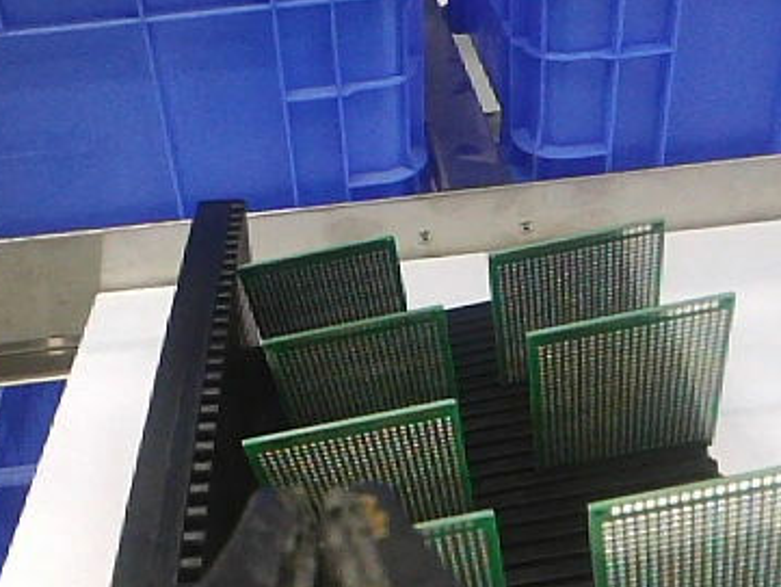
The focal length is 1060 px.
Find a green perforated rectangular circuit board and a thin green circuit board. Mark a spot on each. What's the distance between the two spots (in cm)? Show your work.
Green perforated rectangular circuit board: at (552, 284), depth ≈ 38.1 cm
Thin green circuit board: at (719, 568), depth ≈ 26.0 cm
Gap in the image plane ≈ 7.3 cm
Depth gap = 38.1 − 26.0 = 12.1 cm
Straight-line distance = √(gap in the image plane² + depth gap²) = √(7.3² + 12.1²) = 14.1 cm
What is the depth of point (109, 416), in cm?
48.6
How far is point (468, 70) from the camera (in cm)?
72.3
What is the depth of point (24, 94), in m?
0.545
